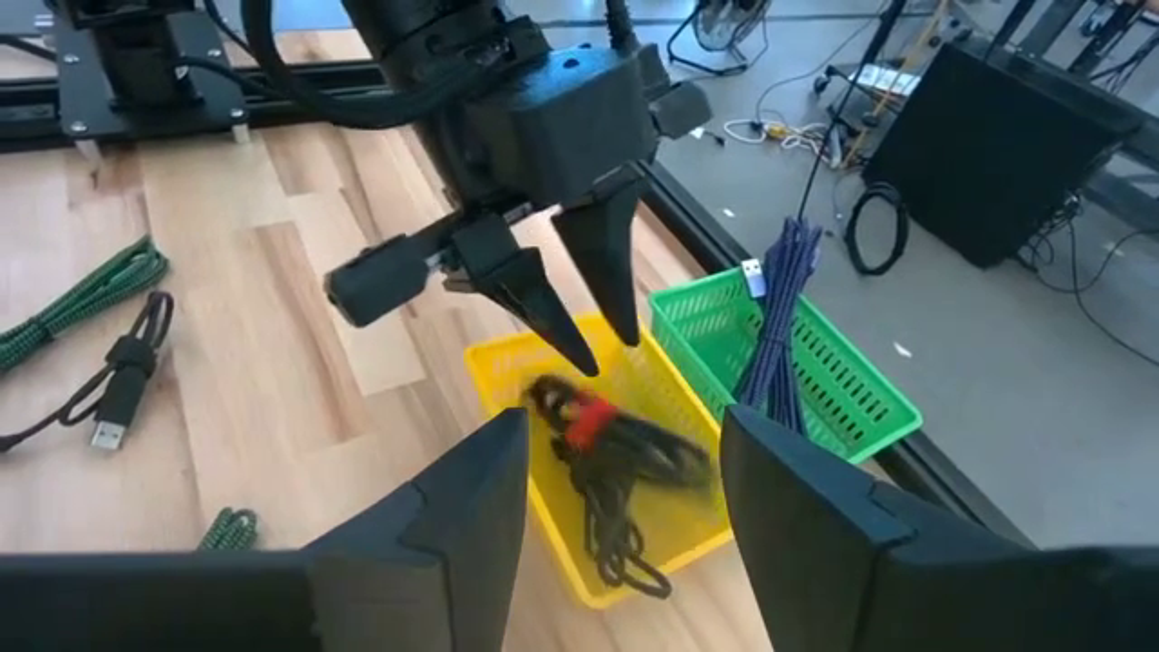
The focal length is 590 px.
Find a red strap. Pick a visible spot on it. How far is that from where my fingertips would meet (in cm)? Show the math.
Where the fingertips would meet: at (631, 429), depth ≈ 10.9 cm
Red strap: at (598, 410), depth ≈ 32.2 cm
Forward = object depth − fingertip depth = 32.2 − 10.9 = 21.3 cm
Right of the fingertips ≈ 0.3 cm
Down from the fingertips ≈ 2.6 cm
Distance = √(forward² + right² + down²) = √(21.3² + 0.3² + 2.6²) = 21.5 cm
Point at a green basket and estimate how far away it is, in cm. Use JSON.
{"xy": [707, 314], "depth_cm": 42.6}
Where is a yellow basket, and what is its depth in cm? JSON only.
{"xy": [681, 518], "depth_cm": 33.5}
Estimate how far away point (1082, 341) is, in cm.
194.2
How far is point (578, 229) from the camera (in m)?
0.274
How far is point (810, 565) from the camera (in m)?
0.075
